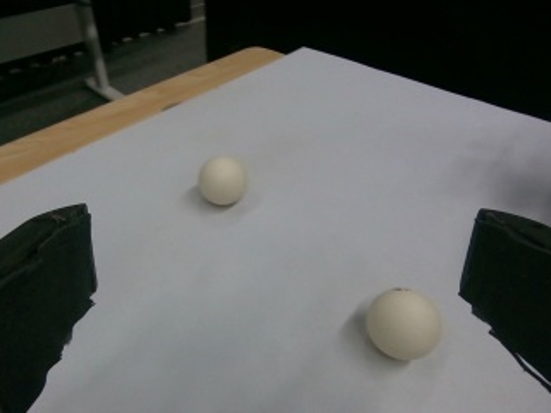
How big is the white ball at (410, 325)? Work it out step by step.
Physical size ≈ 3.9 cm
Edge pixels: (367, 325), (441, 325)
Size in pixels = 441 - 367 = 74 px
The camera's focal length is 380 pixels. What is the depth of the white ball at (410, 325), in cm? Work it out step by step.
Depth = focal length × physical size / size in pixels = 380 × 3.9 / 74 = 20.0 cm
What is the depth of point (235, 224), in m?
0.298
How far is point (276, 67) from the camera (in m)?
0.529
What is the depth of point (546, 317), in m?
0.067
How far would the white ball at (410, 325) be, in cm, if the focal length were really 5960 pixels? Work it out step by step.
Depth = focal length × physical size / size in pixels = 5960 × 3.9 / 74 = 314.1 cm
